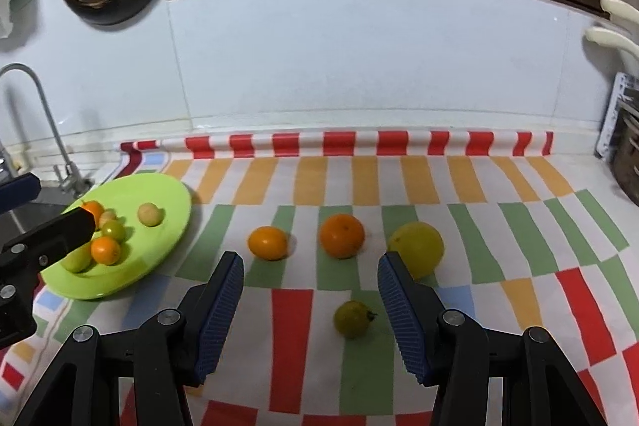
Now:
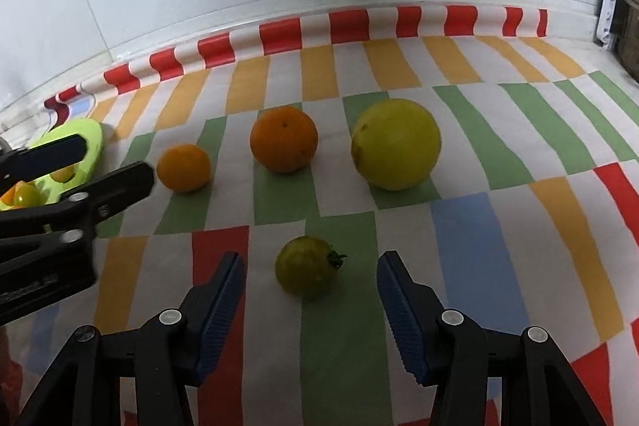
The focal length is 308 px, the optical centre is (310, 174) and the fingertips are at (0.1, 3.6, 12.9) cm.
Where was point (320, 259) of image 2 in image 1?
[361, 314]
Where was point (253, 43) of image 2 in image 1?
[316, 144]
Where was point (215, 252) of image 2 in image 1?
[288, 306]
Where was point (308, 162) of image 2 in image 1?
[356, 252]
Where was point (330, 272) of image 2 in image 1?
[367, 323]
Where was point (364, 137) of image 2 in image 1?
[396, 245]
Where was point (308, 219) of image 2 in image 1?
[353, 290]
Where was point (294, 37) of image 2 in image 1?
[349, 145]
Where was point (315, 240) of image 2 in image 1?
[359, 303]
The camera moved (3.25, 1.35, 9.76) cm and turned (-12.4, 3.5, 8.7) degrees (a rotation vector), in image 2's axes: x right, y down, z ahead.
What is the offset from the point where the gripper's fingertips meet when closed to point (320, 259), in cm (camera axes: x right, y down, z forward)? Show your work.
In image 1: (361, 314)
Lens distortion: too large to triangulate
Depth by eye ≈ 12.7 cm
Right of the camera = (x - centre x) × depth / focal length = (320 - 310) × 12.7 / 308 = 0.4 cm
Down from the camera = (y - centre y) × depth / focal length = (259 - 174) × 12.7 / 308 = 3.5 cm
From the fingertips = (right, down, depth) - fingertips = (0.4, 3.5, 12.7) - (0.1, 3.6, 12.9) = (0.3, -0.1, -0.2) cm
If I closed now, would that point be between the fingertips? yes
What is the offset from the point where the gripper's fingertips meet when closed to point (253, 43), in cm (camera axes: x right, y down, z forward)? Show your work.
In image 1: (316, 144)
Lens distortion: too large to triangulate
Depth by eye ≈ 31.3 cm
Right of the camera ≈ -6.2 cm
Down from the camera ≈ -14.5 cm
From the fingertips = (right, down, depth) - fingertips = (-6.2, -14.5, 31.3) - (0.1, 3.6, 12.9) = (-6.3, -18.1, 18.4) cm
If I closed now, would that point be between the fingertips? no
